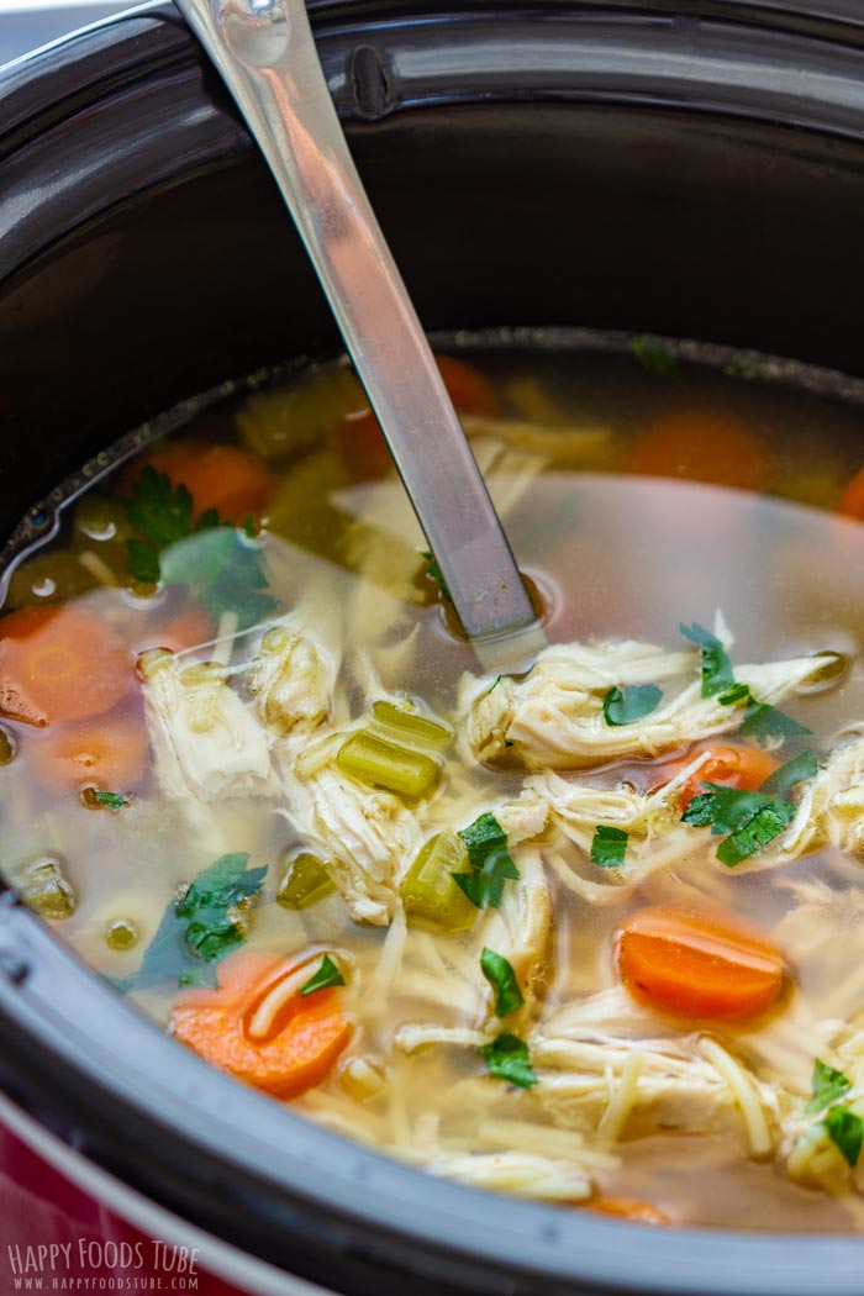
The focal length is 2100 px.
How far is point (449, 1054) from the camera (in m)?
0.37
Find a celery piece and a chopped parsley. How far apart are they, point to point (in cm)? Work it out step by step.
Celery piece: pixel (388, 765), depth ≈ 40.8 cm
Chopped parsley: pixel (194, 551), depth ≈ 45.0 cm
Offset across the image ≈ 6.1 cm
Depth offset = 45.0 - 40.8 = 4.2 cm
Total distance = √(offset across the image² + depth offset²) = √(6.1² + 4.2²) = 7.4 cm
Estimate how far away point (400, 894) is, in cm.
38.9
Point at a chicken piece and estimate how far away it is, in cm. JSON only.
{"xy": [580, 693], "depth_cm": 41.7}
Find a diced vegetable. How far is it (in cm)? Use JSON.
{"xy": [280, 1033], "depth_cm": 37.2}
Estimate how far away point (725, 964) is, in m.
0.38
